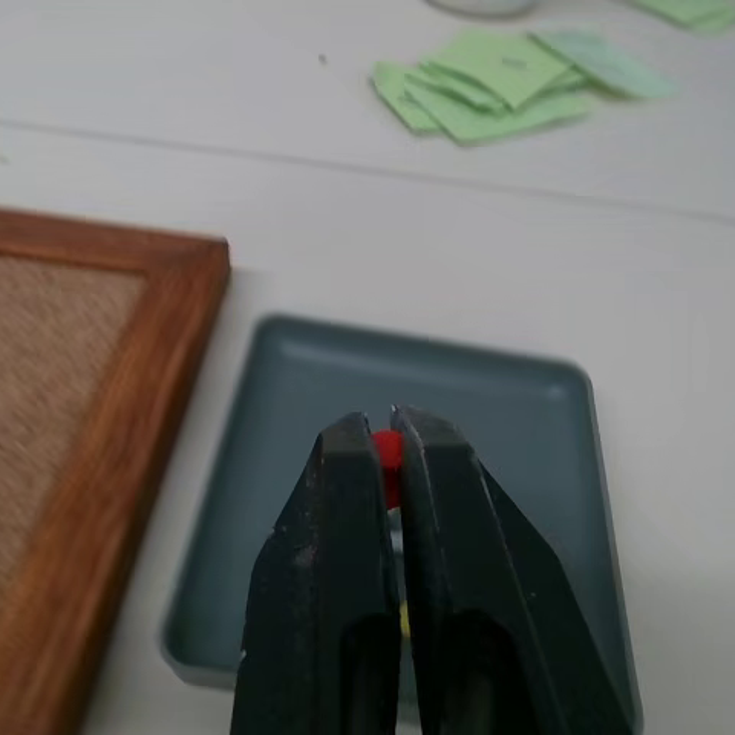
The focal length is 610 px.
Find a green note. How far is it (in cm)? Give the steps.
Position in the image: (614, 69)
Endpoints: (554, 32), (658, 97)
Apparent span = √((658 − 554)² + (97 − 32)²) = 123 px
Physical span ≈ 6.5 cm
Depth = focal length × physical span ÷ apparent span = 610 × 6.5 ÷ 123 = 32.2 cm
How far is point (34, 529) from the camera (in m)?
0.13
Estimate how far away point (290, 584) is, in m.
0.06
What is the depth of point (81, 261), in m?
0.18
